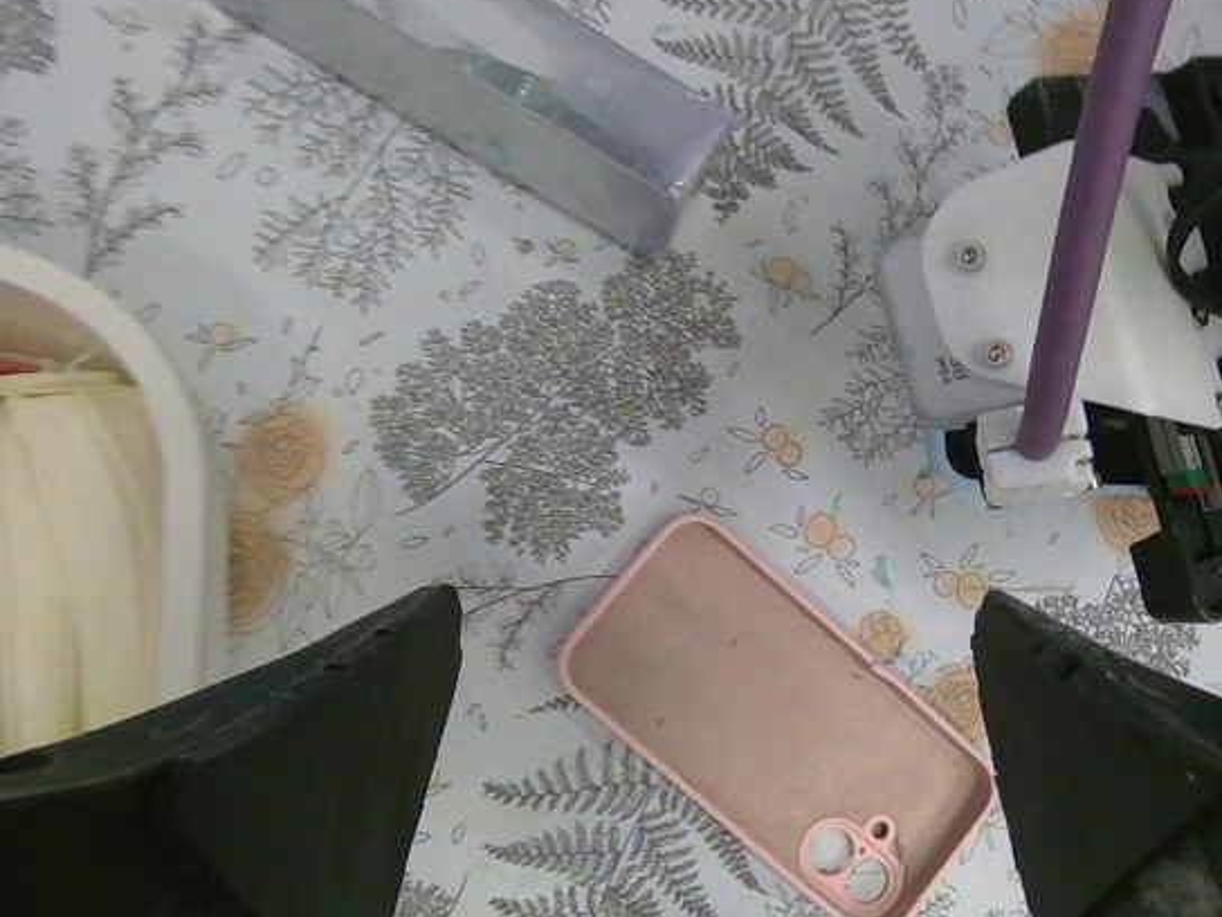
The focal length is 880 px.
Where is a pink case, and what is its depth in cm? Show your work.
Position in the image: (701, 657)
Edge pixels: (614, 583), (945, 866)
Size in the image = sqrt((945 - 614)^2 + (866 - 583)^2) = 435 px
Real size: about 15.2 cm
Distance = focal length * real size / size in the image = 880 * 15.2 / 435 = 30.7 cm
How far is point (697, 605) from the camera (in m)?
0.300
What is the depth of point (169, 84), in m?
0.286
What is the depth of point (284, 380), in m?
0.286
